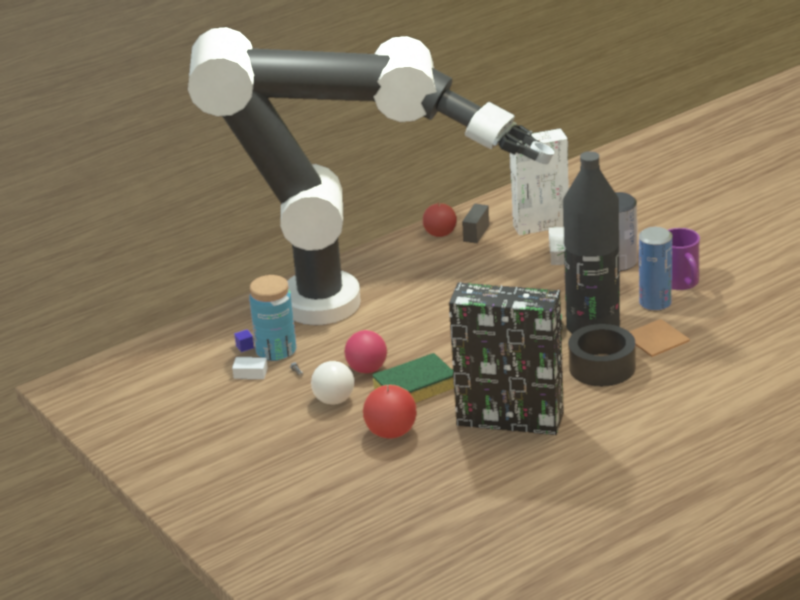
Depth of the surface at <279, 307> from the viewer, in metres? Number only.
3.28
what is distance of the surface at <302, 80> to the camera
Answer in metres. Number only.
3.26
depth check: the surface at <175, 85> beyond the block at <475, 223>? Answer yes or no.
yes
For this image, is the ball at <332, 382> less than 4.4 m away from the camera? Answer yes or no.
yes
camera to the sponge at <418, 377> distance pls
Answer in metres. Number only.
3.22
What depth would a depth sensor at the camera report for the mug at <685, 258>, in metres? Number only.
3.41
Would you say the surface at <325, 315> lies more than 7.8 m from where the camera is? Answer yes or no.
no
